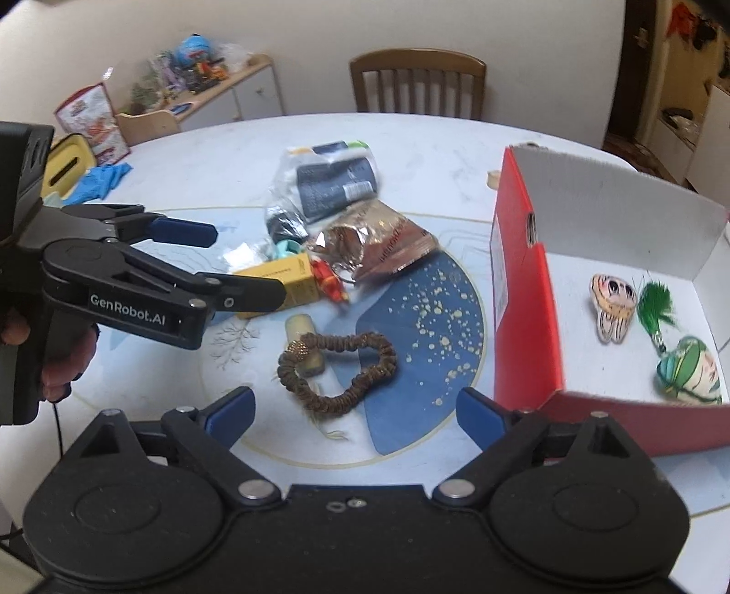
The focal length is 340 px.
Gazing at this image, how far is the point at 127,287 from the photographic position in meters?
0.112

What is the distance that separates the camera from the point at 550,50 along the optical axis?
2.442 feet

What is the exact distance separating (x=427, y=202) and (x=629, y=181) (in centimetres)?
22.0

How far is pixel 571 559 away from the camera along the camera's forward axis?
1.33 inches

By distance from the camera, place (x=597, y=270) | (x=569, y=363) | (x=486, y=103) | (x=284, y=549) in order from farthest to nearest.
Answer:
(x=486, y=103) → (x=597, y=270) → (x=569, y=363) → (x=284, y=549)

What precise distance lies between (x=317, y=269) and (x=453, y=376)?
13.5 cm

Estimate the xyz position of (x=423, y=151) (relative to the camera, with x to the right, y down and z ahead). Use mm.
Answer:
(93, -226, 436)

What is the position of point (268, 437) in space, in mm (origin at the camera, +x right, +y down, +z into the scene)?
(-63, 88, 223)

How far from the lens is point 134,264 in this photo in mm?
131

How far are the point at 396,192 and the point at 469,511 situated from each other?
0.372 meters

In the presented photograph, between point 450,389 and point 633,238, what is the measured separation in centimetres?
24.4

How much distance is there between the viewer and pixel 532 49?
2.510 feet

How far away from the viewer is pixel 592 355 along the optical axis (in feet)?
0.740

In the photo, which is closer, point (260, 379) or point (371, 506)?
point (371, 506)

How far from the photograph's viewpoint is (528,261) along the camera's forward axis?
17.0cm

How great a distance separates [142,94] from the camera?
72.2 centimetres

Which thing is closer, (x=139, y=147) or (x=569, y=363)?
(x=569, y=363)

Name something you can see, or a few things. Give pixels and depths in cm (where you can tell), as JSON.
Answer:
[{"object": "open red shoebox", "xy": [520, 293], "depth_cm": 18.3}, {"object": "cream cork-like cylinder", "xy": [299, 326], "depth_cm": 25.7}, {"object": "painted tooth charm", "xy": [611, 309], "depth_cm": 22.0}, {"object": "green tassel", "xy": [654, 306]}, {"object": "brown scrunchie", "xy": [337, 373], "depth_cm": 24.8}, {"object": "green fabric charm", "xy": [689, 370]}]
